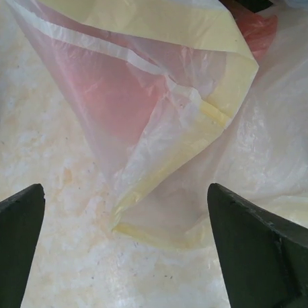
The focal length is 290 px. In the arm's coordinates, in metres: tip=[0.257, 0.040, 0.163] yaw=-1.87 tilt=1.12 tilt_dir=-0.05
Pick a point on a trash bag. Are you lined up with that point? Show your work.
Trash bag: pixel (117, 92)
Spot straight below the gripper: (197, 197)
Gap right in the image ≈ -0.036 m
Gap up in the image ≈ 0.077 m
Image right, in the arm's axes = (cos(yaw), sin(yaw)) = (cos(-1.87), sin(-1.87)) = (-0.295, -0.956)
Image up, in the arm's axes = (-sin(yaw), cos(yaw)) = (0.956, -0.295)
Move = gap right * image right + gap up * image up = -0.036 * (-0.295, -0.956) + 0.077 * (0.956, -0.295) = (0.084, 0.012) m
New position = tip + move = (0.257, 0.040) + (0.084, 0.012) = (0.341, 0.052) m
Length of the move = sqrt(0.084^2 + 0.012^2) = 0.085 m
Lined up (within 0.02 m)? 0.085 >= 0.02, so no
